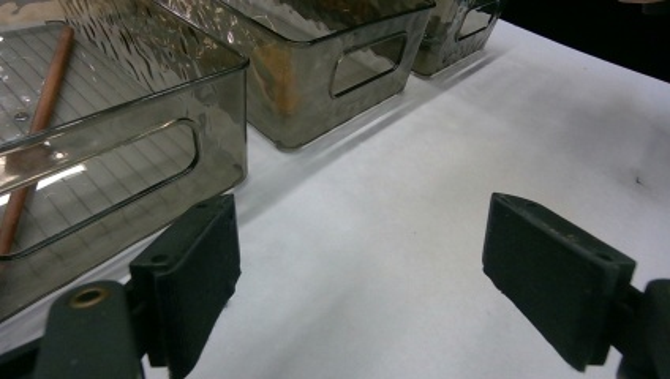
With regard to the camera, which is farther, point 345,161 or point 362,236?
point 345,161

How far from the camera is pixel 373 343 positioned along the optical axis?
0.154 meters

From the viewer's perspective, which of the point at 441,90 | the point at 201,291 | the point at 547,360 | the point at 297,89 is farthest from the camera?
the point at 441,90

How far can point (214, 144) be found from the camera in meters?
0.169

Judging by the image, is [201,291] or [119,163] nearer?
[201,291]

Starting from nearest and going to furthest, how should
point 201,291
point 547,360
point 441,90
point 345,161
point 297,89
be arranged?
1. point 201,291
2. point 547,360
3. point 297,89
4. point 345,161
5. point 441,90

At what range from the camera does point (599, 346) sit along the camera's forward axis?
0.067 metres

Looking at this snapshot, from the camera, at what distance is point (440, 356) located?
0.155 meters

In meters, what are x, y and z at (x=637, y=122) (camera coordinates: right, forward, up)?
(0.318, 0.357, 0.071)

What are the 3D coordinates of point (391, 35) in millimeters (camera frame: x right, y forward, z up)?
(40, 240, 108)

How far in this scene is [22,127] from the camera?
20.8 cm

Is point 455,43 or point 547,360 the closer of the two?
point 547,360

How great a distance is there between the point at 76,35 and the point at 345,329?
0.326 m

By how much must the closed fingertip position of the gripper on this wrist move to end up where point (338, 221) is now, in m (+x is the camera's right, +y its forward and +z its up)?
(-0.007, 0.086, -0.011)

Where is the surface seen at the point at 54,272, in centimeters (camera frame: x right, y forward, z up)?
(-11.5, 13.9, -3.4)

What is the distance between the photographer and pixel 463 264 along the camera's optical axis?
0.193 metres

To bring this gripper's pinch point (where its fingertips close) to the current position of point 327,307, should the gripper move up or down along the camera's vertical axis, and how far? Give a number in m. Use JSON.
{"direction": "down", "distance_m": 0.048}

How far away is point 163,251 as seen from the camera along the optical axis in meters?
0.069

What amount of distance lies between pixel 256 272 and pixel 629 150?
0.348 metres

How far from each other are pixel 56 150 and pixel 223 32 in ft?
0.429

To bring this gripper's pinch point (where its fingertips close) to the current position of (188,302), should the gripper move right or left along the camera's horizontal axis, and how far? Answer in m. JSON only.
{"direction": "left", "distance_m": 0.039}

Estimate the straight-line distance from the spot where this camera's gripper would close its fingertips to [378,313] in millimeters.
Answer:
74

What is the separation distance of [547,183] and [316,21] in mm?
263

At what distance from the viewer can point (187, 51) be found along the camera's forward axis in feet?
0.626

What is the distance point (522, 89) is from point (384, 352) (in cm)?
33.3

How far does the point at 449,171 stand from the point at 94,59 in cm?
28.9

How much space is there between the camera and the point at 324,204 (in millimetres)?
207
